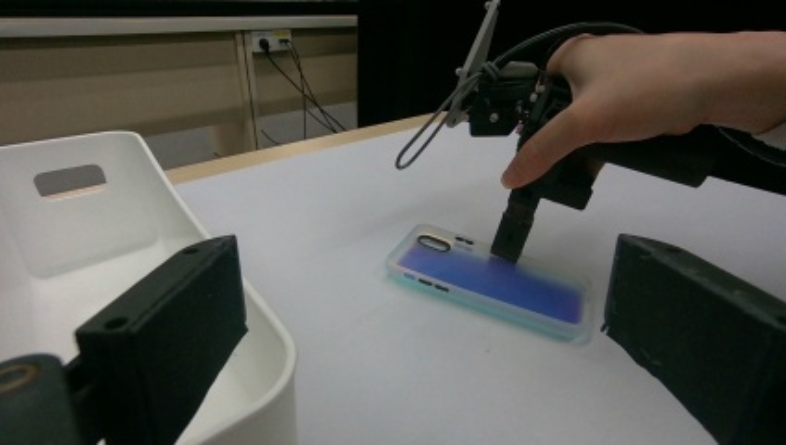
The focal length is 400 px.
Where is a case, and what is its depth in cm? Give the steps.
Pixel: (492, 284)
Endpoints: (397, 248), (585, 313)
Apparent size = sqrt((585 - 397)^2 + (313 - 248)^2) = 199 px
Physical size: about 15.2 cm
Depth = focal length * physical size / apparent size = 400 * 15.2 / 199 = 30.6 cm
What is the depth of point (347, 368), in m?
0.237
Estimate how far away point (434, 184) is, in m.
0.467
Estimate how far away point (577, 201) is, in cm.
27.4
